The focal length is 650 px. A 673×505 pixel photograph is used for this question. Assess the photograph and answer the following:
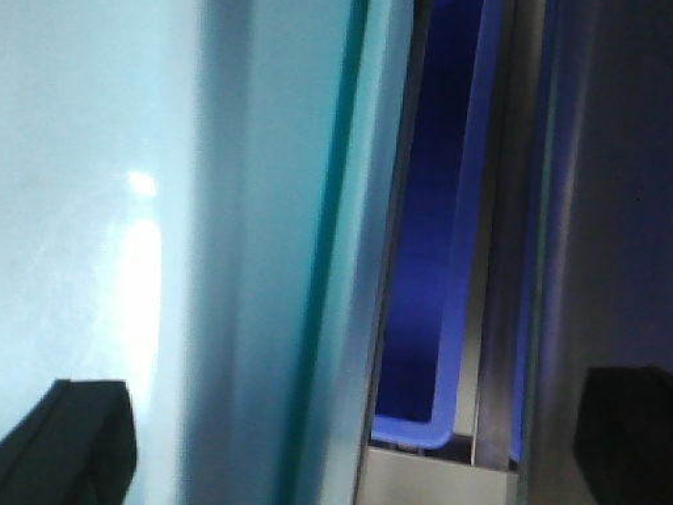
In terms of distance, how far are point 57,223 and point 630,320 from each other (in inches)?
6.66

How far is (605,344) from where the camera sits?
0.18 meters

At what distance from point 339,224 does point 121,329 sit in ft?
0.30

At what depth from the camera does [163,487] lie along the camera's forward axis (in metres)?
0.10

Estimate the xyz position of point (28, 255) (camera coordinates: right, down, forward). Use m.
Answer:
(-0.093, 0.001, 0.200)

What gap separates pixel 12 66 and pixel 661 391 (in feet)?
0.66

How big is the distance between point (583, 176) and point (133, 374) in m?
0.15

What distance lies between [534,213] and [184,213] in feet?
0.44

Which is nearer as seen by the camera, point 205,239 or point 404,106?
point 205,239

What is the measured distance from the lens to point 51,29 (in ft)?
0.67

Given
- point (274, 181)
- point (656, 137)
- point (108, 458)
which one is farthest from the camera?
point (656, 137)

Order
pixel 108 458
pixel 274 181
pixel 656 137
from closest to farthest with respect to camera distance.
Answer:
1. pixel 108 458
2. pixel 274 181
3. pixel 656 137

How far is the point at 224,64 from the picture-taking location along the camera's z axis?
107mm

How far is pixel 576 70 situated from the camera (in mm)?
202

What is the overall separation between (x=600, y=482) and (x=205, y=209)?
7.8cm

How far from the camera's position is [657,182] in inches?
7.49

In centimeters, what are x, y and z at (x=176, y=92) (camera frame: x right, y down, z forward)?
(-2.5, -2.5, 10.4)

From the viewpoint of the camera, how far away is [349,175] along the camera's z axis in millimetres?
138

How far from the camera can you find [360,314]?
142 millimetres

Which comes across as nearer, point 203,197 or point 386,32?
point 203,197

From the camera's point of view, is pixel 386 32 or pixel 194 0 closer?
pixel 194 0

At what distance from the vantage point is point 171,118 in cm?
10.4

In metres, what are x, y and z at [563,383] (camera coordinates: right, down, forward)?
(0.065, 0.037, 0.186)
